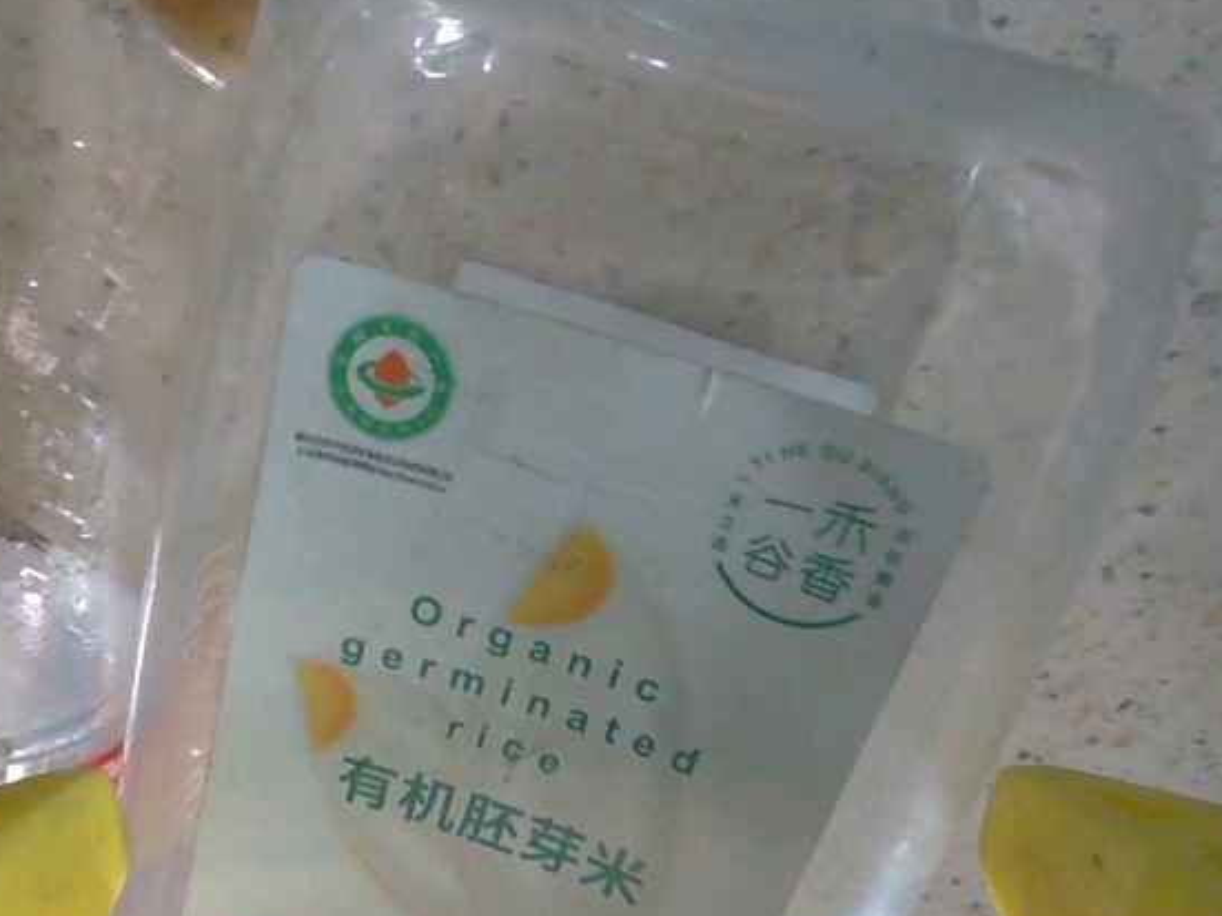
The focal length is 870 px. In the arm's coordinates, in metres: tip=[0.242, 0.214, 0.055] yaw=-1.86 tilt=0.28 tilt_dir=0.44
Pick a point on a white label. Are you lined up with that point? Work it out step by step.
White label: at (579, 615)
Spot straight below the gripper: (550, 812)
Gap right in the picture ≈ 0.004 m
Gap up in the picture ≈ 0.025 m
Picture right, in the arm's axes = (cos(yaw), sin(yaw)) = (cos(-1.86), sin(-1.86)) = (-0.285, -0.958)
Picture up, in the arm's axes = (-sin(yaw), cos(yaw)) = (0.958, -0.285)
Move = gap right × picture right + gap up × picture up = 0.004 × (-0.285, -0.958) + 0.025 × (0.958, -0.285) = (0.023, -0.011) m
Goal = tip + move = (0.242, 0.214) + (0.023, -0.011) = (0.265, 0.203) m
Distance to move = √(0.023² + (-0.011)²) = 0.025 m
Lined up (within 0.02 m)? 0.025 ≥ 0.02, so no
